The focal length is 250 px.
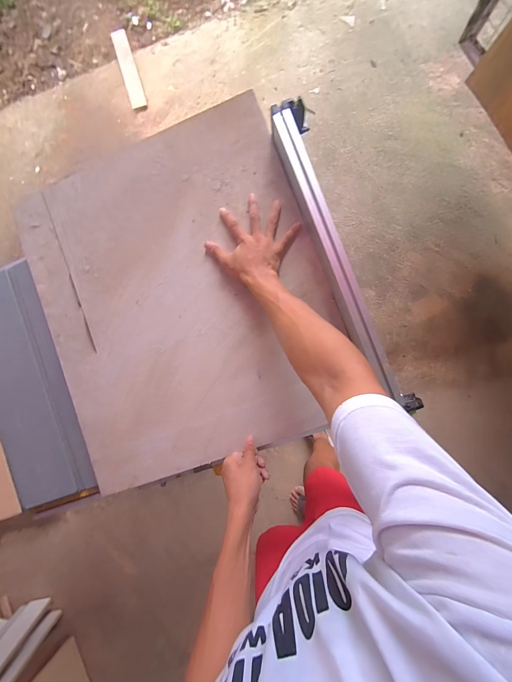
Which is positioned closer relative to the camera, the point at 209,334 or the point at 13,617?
the point at 209,334

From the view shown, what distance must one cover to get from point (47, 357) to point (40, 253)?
243 millimetres

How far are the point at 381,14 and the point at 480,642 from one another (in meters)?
2.68

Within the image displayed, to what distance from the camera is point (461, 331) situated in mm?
1314

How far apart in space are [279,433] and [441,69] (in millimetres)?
2266

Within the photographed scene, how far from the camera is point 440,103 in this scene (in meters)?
1.46

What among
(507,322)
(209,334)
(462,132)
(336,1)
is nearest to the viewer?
(209,334)

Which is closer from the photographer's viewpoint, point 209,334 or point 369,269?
point 209,334

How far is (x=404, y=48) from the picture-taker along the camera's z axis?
4.922ft

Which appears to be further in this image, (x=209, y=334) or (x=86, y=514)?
(x=86, y=514)

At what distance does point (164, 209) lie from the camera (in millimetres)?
545

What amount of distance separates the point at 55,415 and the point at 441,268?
5.550 feet

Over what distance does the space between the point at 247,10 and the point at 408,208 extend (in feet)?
5.80

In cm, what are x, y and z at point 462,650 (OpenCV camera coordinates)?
(10.0, 15.0, 12.3)

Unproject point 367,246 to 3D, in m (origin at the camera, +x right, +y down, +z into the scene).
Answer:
(0.599, -0.507, 1.365)

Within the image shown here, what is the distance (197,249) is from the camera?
1.771ft

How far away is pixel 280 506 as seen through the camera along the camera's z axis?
1280 mm

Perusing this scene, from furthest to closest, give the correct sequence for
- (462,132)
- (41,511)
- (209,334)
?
(462,132)
(41,511)
(209,334)

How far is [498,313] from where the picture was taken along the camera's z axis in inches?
51.29

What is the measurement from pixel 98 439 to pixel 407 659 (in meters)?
0.59

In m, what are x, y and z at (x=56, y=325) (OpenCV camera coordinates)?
(-0.451, -0.034, 0.577)

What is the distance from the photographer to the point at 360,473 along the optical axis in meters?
0.23

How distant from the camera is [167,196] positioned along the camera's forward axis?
0.54 metres
